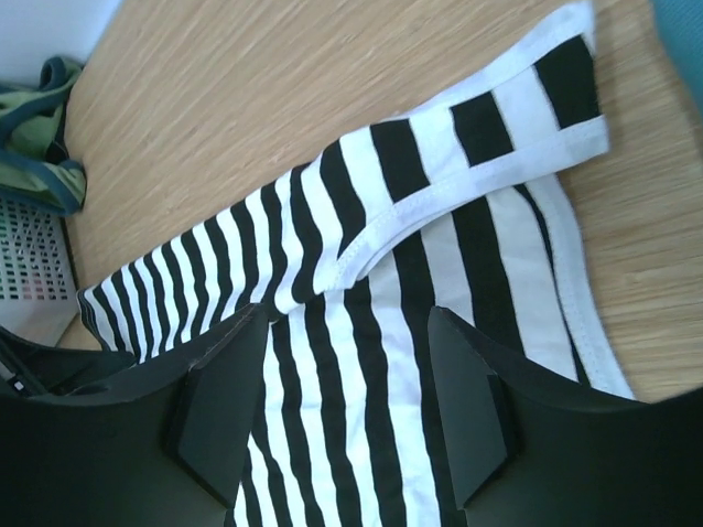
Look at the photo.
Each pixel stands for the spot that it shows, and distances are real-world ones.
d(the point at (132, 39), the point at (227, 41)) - 18.1 centimetres
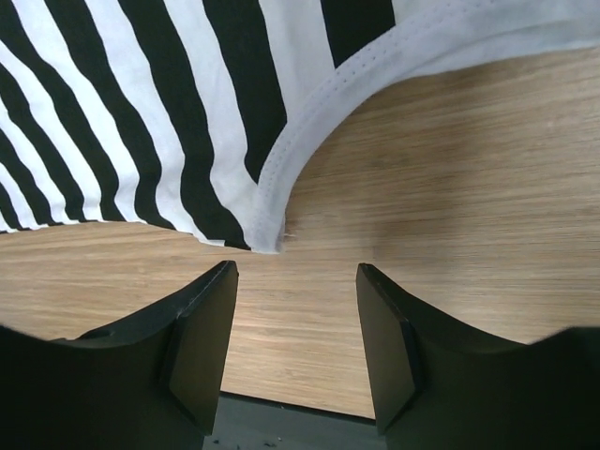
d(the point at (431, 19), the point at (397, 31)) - 1.0 centimetres
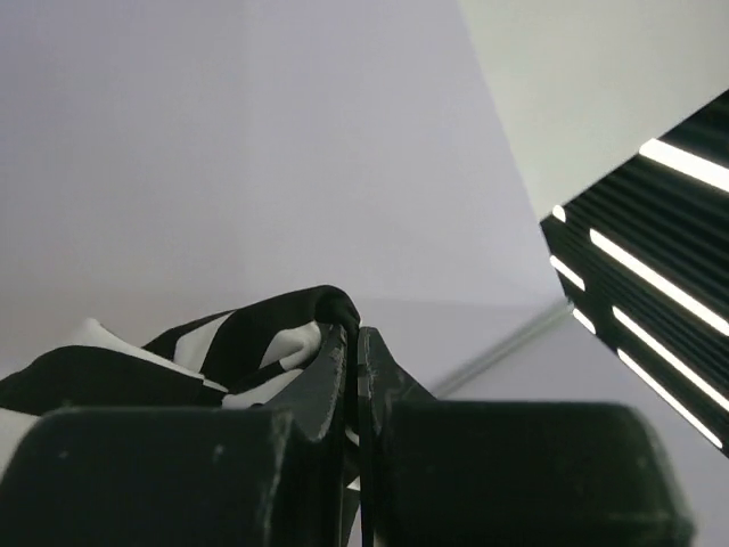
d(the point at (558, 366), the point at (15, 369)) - 110.4 centimetres
